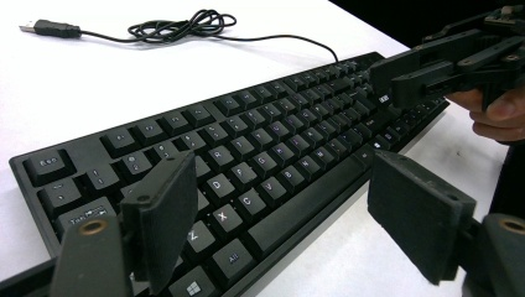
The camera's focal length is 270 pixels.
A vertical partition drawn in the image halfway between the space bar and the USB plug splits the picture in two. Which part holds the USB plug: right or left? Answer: left
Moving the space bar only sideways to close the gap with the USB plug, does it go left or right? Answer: left
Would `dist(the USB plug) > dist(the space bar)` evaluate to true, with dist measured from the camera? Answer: yes
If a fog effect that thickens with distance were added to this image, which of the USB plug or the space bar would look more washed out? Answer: the USB plug
